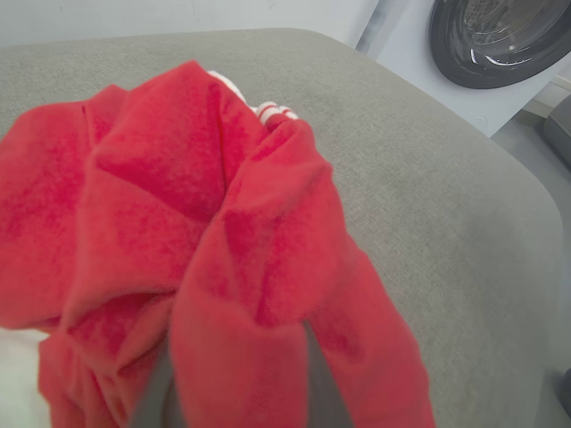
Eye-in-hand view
Query: farther from camera: the surface at (x=540, y=231) than the surface at (x=470, y=386)?
(A) Yes
(B) No
Result: A
Query: The surface at (x=402, y=158) further away than the surface at (x=407, y=301)?
(A) No
(B) Yes
Result: B
Query: Estimate, in the real 3D scene, the distance from the surface at (x=12, y=30) to the surface at (x=402, y=158).
(A) 532 mm
(B) 1083 mm
(C) 2203 mm
Result: A
